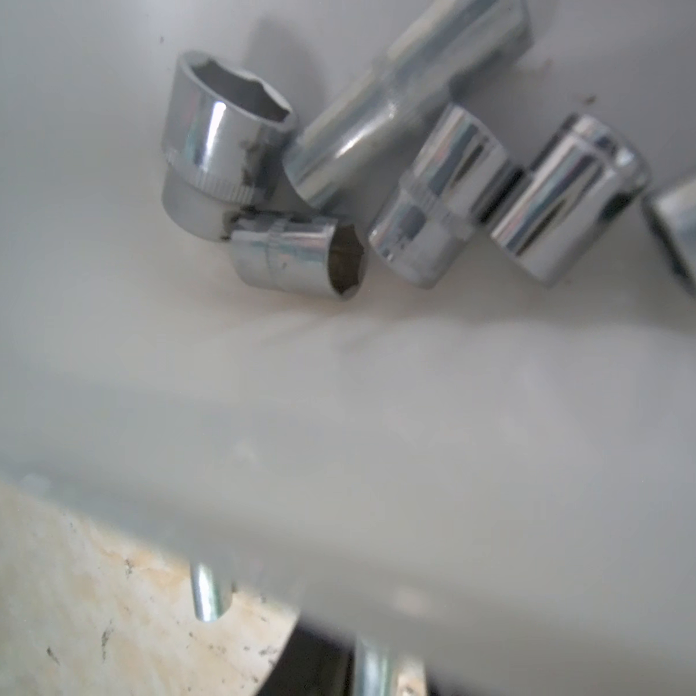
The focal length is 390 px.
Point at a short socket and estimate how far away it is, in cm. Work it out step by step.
Pixel: (231, 119)
Edge pixels: (164, 131), (279, 172)
Apparent span = √((279 - 164)² + (172 - 131)²) = 122 px
Real span ≈ 2.4 cm
Distance = focal length × real span / apparent span = 390 × 2.4 / 122 = 7.7 cm
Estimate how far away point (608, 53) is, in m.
0.06
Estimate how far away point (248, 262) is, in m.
0.08
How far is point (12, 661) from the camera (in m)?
0.23
